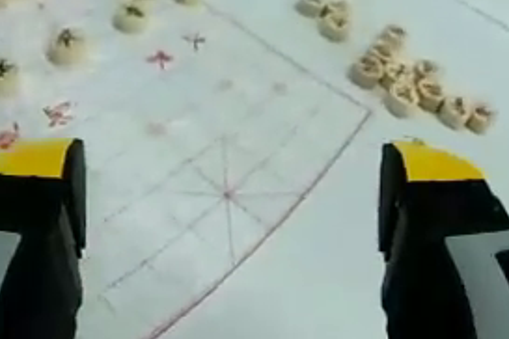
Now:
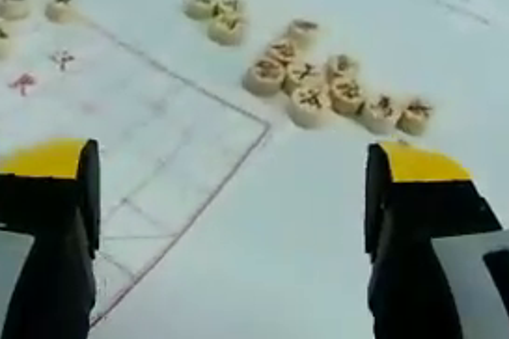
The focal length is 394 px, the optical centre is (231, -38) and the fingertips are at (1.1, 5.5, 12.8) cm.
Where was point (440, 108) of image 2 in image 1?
[499, 113]
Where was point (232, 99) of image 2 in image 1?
[341, 88]
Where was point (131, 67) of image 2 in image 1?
[256, 53]
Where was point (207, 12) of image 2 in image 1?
[317, 10]
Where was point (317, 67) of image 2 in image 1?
[408, 68]
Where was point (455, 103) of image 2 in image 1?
out of view
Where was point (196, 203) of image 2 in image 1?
[315, 171]
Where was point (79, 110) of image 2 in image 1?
[214, 88]
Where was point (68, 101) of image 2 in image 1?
[203, 79]
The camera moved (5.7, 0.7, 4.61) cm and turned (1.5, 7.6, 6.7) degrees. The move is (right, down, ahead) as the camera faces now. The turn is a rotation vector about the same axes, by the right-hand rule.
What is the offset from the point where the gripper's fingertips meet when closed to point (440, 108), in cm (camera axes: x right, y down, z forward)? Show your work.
Same point in image 1: (499, 113)
Lens distortion: too large to triangulate
Depth by eye ≈ 25.0 cm
Right of the camera ≈ 15.6 cm
Down from the camera ≈ 10.9 cm
From the fingertips = (right, down, depth) − fingertips = (15.6, 10.9, 25.0) − (1.1, 5.5, 12.8) = (14.5, 5.4, 12.2) cm
Between the fingers? no
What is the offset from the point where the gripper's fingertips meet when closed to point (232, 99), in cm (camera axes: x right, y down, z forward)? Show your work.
Same point in image 1: (341, 88)
Lens distortion: too large to triangulate
Depth by eye ≈ 24.5 cm
Right of the camera ≈ 0.0 cm
Down from the camera ≈ 9.0 cm
From the fingertips = (right, down, depth) − fingertips = (0.0, 9.0, 24.5) − (1.1, 5.5, 12.8) = (-1.1, 3.5, 11.7) cm
Between the fingers? no
